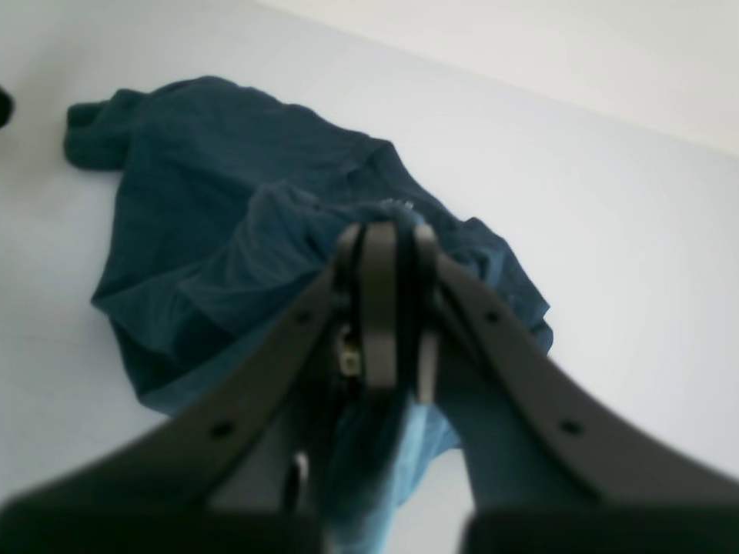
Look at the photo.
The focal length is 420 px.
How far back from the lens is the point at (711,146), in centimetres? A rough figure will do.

47 cm

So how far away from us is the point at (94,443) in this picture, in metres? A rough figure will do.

0.28 m

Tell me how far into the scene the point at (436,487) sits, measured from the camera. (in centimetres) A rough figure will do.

27 cm

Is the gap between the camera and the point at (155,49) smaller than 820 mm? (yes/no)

Yes

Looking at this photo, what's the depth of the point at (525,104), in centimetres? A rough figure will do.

49 cm

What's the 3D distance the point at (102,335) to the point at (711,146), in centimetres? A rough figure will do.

65 cm

